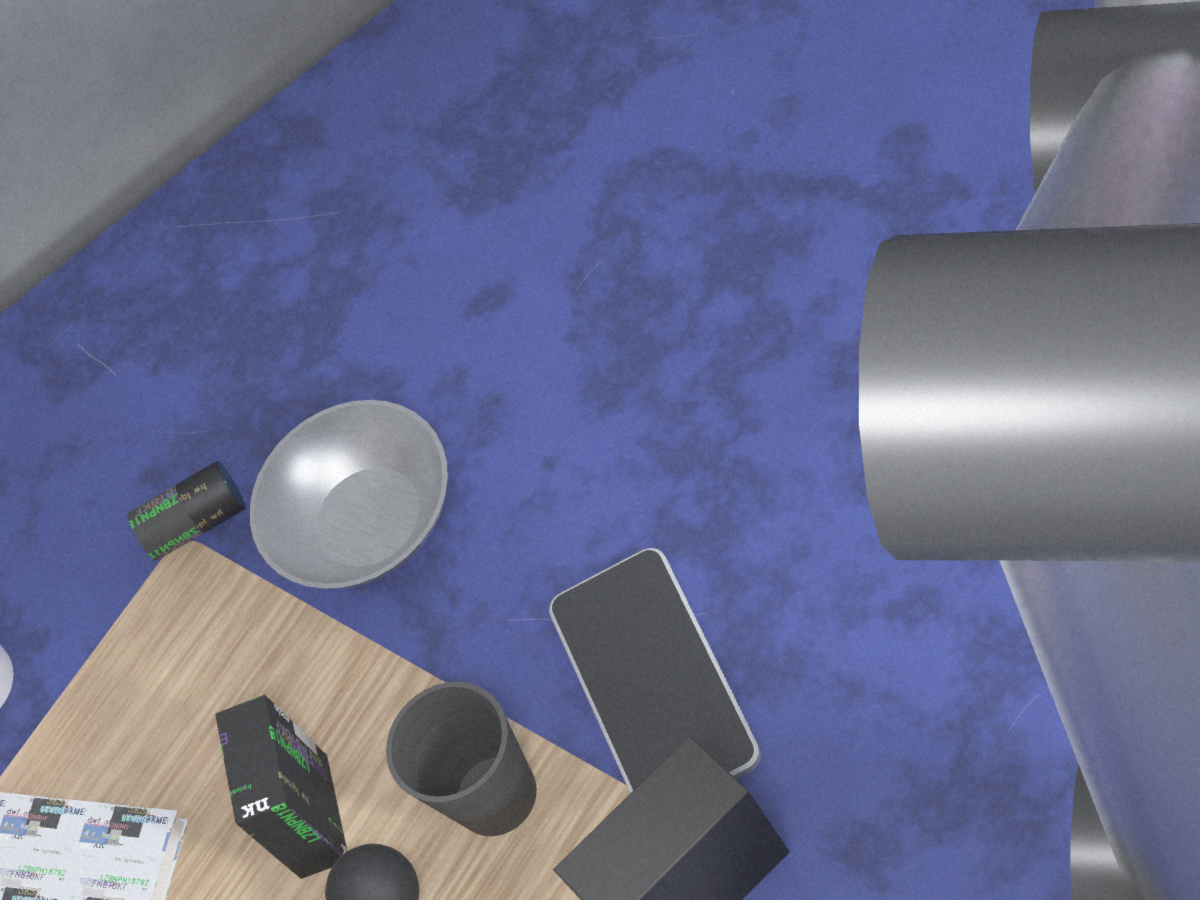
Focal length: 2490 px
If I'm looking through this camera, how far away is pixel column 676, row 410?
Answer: Estimated at 1.4 m.
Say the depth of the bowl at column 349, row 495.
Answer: Close to 1.4 m.
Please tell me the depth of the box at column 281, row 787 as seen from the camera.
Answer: It's 1.3 m away.
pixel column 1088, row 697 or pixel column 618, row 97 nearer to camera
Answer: It looks like pixel column 1088, row 697 is nearer.
